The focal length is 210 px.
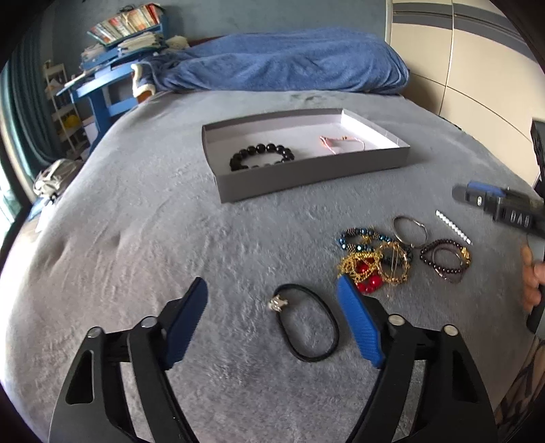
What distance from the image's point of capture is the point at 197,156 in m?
0.307

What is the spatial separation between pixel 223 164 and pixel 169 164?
0.318 ft

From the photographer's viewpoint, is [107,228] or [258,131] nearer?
[107,228]

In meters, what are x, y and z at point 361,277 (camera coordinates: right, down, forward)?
(0.069, 0.041, 0.150)

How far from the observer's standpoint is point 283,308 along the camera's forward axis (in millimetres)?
143

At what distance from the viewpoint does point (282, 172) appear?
0.217 metres

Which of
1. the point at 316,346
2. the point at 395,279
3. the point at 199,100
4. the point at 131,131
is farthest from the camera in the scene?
the point at 199,100

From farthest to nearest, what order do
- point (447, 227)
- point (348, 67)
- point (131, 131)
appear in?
point (348, 67) > point (131, 131) > point (447, 227)

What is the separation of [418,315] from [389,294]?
1.27 inches

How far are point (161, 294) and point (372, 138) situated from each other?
39.8cm

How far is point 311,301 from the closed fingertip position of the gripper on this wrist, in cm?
3.9

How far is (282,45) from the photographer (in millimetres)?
803

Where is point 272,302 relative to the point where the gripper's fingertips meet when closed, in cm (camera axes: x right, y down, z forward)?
(0.0, 2.0, 1.4)

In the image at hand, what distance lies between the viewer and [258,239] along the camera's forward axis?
18.9 centimetres

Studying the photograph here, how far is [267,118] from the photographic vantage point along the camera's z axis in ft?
1.150

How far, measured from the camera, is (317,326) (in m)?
0.132

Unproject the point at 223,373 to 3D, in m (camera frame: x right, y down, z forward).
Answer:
(-0.032, 0.095, 0.108)

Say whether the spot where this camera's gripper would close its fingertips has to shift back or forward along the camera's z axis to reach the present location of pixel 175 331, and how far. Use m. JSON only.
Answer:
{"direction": "back", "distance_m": 0.064}

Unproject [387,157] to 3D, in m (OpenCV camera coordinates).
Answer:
(0.163, -0.096, 0.255)

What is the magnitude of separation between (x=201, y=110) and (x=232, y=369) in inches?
24.33

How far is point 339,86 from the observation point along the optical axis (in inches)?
30.84

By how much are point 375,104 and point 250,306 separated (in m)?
0.817

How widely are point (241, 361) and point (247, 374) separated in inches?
0.40

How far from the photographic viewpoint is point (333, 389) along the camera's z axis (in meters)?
0.098

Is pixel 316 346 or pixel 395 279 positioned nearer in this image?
pixel 316 346

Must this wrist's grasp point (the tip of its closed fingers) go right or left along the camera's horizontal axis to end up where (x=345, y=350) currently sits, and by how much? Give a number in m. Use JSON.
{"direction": "right", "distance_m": 0.049}

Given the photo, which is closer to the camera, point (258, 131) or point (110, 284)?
point (110, 284)
